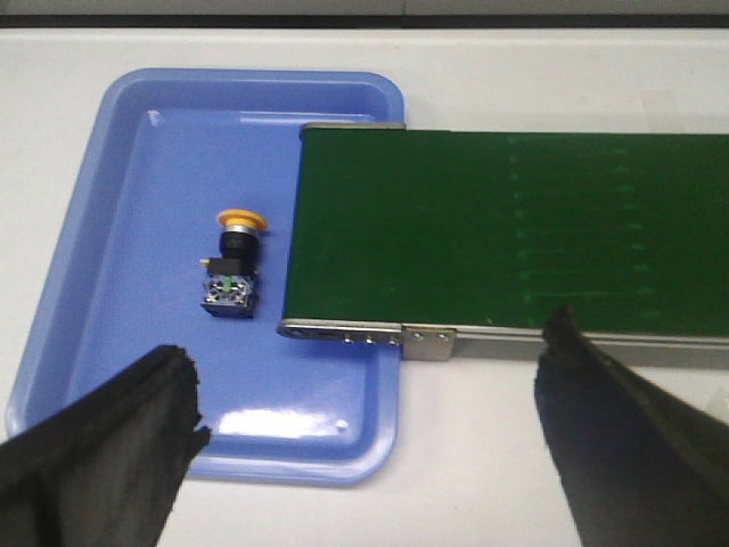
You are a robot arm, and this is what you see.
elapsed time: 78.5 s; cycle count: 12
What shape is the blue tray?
Rectangular with rounded corners.

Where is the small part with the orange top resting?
It is resting in the blue tray.

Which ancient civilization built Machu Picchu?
The Inca.

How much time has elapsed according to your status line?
The elapsed time is 78.5 s.

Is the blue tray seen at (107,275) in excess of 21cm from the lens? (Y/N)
Y

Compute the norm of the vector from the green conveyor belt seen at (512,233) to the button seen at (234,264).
approx. 20.0cm

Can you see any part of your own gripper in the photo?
Yes, two dark fingers.

